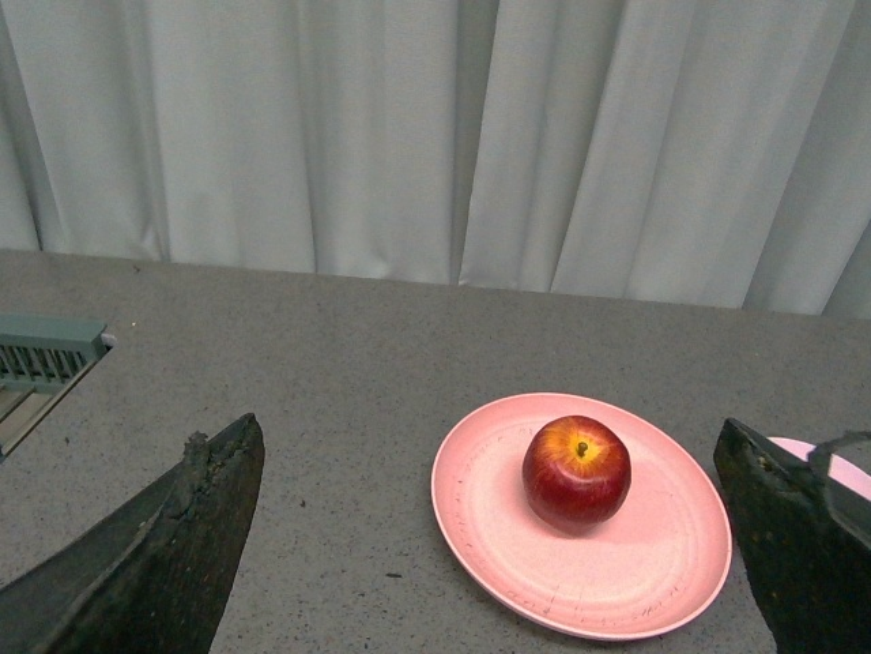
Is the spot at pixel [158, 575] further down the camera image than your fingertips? Yes.
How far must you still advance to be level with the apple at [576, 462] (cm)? Approximately 21.1 cm.
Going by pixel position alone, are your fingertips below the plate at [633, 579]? No.
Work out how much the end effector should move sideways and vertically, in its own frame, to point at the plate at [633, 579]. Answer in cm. Go 13.2 cm right and 27.6 cm down.
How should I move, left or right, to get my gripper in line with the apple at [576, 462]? From what I can see, right.
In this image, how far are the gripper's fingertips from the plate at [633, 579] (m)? I'd put it at 0.349 m.
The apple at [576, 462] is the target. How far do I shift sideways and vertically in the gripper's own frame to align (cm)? The gripper should go 9.1 cm right and 20.5 cm down.
